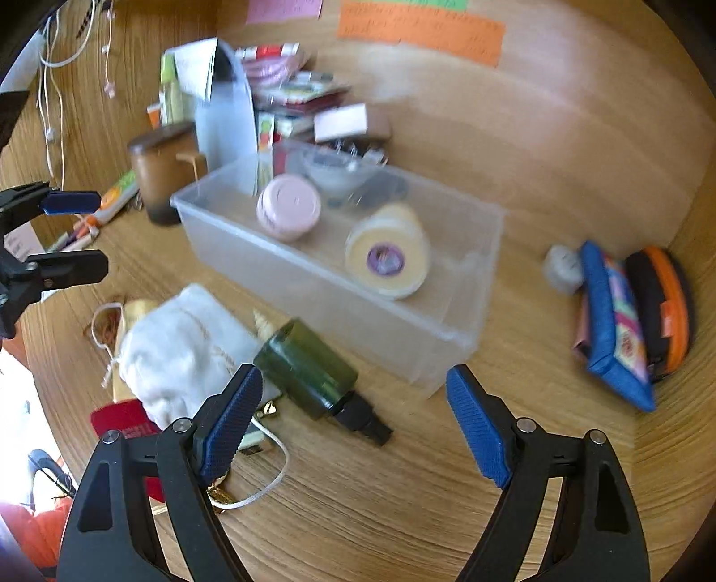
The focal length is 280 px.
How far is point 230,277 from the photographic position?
23.1 centimetres

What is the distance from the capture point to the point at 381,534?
11.9cm

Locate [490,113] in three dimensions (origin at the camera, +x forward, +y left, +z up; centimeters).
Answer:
(24.0, -16.0, 21.5)

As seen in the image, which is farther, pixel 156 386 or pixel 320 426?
pixel 320 426

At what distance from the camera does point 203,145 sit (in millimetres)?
320

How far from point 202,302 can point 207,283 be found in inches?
2.56

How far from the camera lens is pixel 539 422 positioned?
17.1cm

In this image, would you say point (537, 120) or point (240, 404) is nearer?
point (240, 404)

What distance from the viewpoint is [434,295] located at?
0.245 m

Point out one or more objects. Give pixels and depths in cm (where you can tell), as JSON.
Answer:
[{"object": "desk", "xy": [403, 493], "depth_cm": 13.9}, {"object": "clear bin", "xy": [448, 331]}, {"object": "white pouch", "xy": [179, 349], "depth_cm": 12.9}, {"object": "dark green bottle", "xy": [309, 367], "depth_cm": 14.6}]

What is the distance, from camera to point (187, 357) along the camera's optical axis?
12.9cm

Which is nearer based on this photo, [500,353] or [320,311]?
[320,311]

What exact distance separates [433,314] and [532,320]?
0.116 meters

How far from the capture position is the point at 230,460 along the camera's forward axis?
0.069 meters

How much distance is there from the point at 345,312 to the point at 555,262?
28.0 cm

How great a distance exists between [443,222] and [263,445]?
0.243 m

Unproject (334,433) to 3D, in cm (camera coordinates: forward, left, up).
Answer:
(16.2, 1.3, -8.8)

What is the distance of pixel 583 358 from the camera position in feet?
0.686
